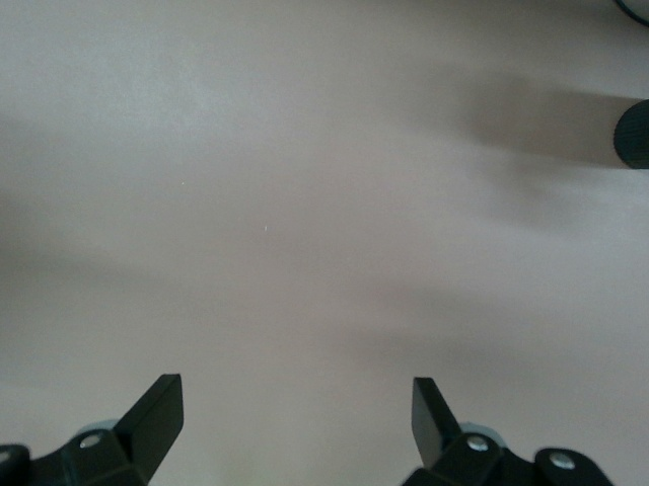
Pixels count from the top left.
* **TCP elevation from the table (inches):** 16.2
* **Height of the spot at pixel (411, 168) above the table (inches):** 0.0
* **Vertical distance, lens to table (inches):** 22.1
